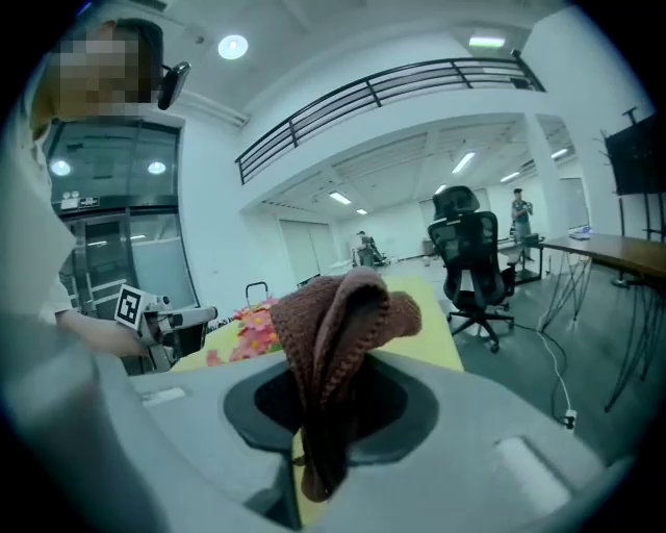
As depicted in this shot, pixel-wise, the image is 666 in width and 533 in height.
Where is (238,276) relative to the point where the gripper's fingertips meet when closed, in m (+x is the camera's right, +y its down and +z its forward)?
(-1.909, 0.131, 2.737)

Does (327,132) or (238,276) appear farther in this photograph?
(238,276)

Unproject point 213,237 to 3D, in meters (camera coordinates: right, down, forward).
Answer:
(-2.241, -0.543, 2.460)

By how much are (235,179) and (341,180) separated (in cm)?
240.5

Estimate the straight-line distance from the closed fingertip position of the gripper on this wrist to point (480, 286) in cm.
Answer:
124.8

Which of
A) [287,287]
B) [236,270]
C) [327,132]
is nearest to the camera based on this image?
[327,132]

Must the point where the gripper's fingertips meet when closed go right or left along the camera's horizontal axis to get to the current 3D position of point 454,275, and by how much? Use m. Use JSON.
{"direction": "right", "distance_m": 0.925}

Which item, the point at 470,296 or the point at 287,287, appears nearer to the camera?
the point at 470,296

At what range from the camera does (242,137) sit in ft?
9.372

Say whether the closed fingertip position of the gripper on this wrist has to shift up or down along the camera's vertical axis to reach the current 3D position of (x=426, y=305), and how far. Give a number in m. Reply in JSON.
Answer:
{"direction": "down", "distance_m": 0.076}

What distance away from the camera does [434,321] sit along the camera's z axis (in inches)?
14.66

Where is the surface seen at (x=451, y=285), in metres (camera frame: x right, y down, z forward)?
(0.935, 0.150, 1.093)

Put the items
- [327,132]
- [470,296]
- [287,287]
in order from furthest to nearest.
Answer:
[287,287] > [327,132] > [470,296]

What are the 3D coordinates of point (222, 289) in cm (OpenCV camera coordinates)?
(-205.7, 41.5, 249.2)

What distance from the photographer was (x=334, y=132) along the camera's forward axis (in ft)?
6.313

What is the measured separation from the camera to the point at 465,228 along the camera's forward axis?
0.797 m

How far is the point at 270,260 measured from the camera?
11.992 ft

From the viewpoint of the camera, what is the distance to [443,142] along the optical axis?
219.1 cm

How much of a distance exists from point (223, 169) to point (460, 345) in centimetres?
475.2

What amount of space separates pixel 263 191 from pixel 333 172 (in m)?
1.404

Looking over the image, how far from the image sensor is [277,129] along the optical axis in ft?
7.878

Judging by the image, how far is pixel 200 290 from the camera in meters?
2.135

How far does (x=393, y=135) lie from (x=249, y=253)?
3.421 meters

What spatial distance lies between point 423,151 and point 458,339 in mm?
3431

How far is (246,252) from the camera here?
3078 millimetres

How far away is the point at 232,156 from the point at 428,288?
14.538 ft

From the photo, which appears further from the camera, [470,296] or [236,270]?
[236,270]
